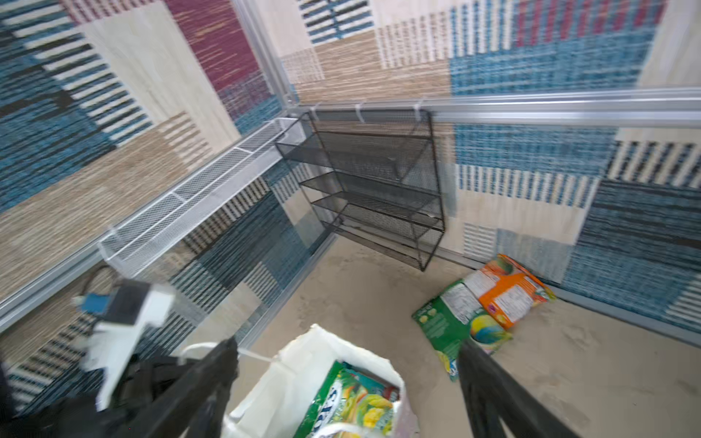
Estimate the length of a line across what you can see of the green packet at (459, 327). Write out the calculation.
Actual span ≈ 12.4 cm
Opposite edges: (433, 348), (483, 309)
Apparent span = √((483 - 433)² + (348 - 309)²) = 63 px
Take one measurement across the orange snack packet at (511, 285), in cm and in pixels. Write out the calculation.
Actual span ≈ 12.4 cm
Opposite edges: (484, 308), (529, 272)
Apparent span = √((529 - 484)² + (308 - 272)²) = 58 px
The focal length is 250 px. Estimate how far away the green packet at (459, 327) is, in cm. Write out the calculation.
Distance from the camera = focal length × actual span / apparent span = 250 × 12.4 / 63 = 49.2 cm
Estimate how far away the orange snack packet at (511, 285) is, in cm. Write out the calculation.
Distance from the camera = focal length × actual span / apparent span = 250 × 12.4 / 58 = 53.4 cm
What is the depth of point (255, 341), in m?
0.659
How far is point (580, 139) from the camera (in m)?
0.357
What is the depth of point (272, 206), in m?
0.719
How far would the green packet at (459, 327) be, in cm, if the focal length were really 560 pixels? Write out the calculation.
Distance from the camera = focal length × actual span / apparent span = 560 × 12.4 / 63 = 110.2 cm
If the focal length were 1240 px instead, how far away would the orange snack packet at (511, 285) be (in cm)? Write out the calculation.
Distance from the camera = focal length × actual span / apparent span = 1240 × 12.4 / 58 = 265.1 cm
